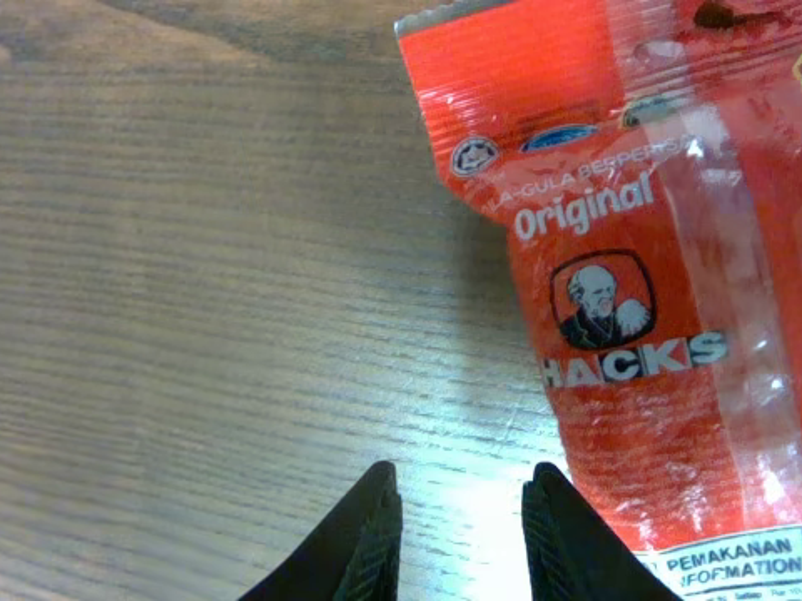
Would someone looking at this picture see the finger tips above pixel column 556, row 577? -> yes
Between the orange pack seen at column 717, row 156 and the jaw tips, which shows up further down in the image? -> the jaw tips
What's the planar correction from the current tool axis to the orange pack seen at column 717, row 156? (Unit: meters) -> 0.042 m right, then 0.055 m up
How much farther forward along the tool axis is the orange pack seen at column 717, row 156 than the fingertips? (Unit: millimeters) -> around 17 mm
